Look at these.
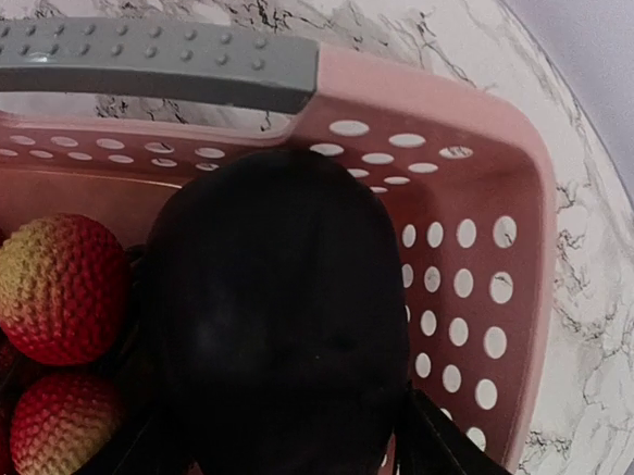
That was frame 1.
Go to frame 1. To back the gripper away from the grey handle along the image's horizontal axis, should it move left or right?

Right

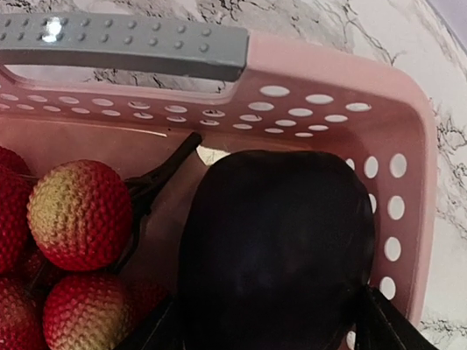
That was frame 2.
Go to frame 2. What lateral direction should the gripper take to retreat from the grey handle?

Right

